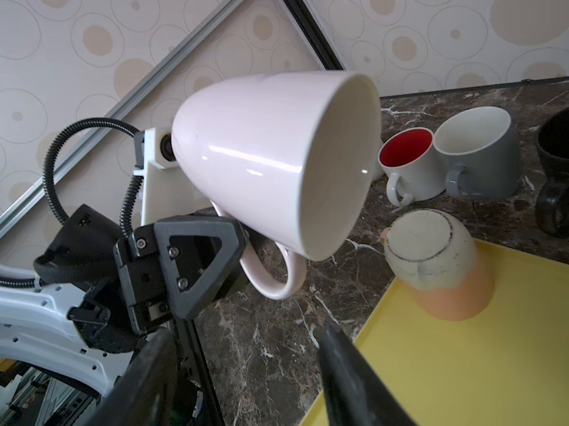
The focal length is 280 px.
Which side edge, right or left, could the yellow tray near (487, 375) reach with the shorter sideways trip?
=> Right.
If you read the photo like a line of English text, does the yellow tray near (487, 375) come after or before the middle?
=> After.
